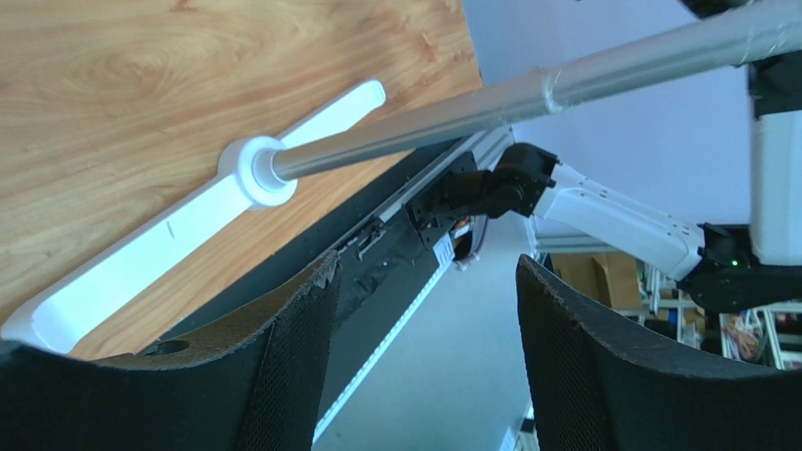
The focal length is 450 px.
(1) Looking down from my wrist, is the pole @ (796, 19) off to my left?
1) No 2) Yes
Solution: 1) No
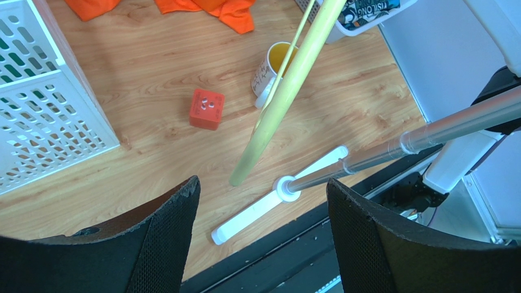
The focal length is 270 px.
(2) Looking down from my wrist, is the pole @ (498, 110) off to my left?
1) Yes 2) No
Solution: 2) No
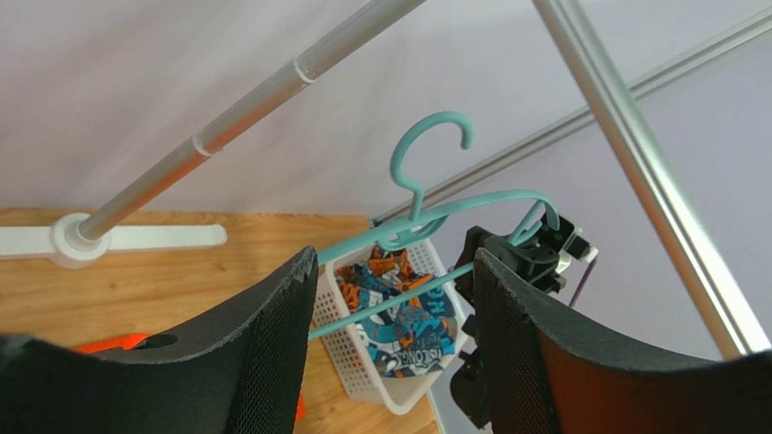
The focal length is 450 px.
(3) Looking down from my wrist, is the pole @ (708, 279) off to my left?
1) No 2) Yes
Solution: 1) No
